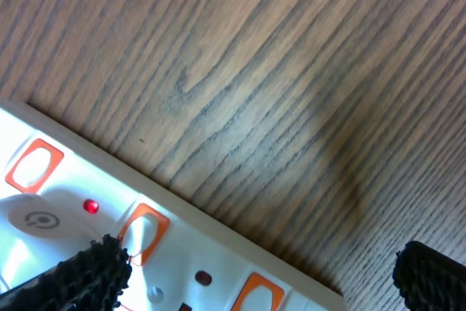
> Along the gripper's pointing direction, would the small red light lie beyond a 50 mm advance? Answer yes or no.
No.
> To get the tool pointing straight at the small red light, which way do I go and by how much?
Left: 71 mm, then up: 5 mm.
